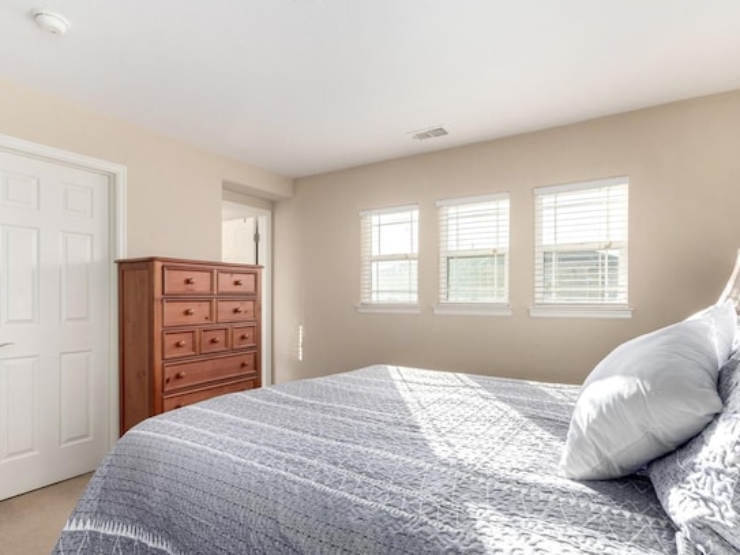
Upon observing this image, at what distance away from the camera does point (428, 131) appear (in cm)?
366

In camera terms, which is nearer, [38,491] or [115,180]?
[38,491]

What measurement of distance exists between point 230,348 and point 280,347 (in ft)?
5.38

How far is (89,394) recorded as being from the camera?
126 inches

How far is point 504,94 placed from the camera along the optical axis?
3.01 m

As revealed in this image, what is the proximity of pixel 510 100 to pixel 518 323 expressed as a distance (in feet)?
5.77

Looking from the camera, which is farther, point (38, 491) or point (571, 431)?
point (38, 491)

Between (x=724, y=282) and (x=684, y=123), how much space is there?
1137 millimetres

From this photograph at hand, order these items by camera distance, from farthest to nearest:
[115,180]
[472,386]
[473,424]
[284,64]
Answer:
[115,180]
[284,64]
[472,386]
[473,424]

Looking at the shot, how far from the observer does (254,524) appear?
1035 millimetres

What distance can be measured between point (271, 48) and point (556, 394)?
2.28m

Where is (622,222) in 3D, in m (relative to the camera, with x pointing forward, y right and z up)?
(3.37, 1.92, 0.41)

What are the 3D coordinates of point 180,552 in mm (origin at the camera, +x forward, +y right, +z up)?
(1151, -500, -726)

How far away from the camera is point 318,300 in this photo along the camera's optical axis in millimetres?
4862

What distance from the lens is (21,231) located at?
288cm

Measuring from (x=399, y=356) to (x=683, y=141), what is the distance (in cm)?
284

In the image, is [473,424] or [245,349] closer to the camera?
[473,424]

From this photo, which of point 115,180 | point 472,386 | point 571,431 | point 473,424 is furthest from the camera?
point 115,180

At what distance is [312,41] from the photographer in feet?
7.78

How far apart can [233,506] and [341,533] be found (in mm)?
332

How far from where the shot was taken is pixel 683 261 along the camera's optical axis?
3.11 m

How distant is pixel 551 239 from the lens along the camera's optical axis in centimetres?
365

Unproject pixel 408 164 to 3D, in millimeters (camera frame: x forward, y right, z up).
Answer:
(4343, 374, 1109)
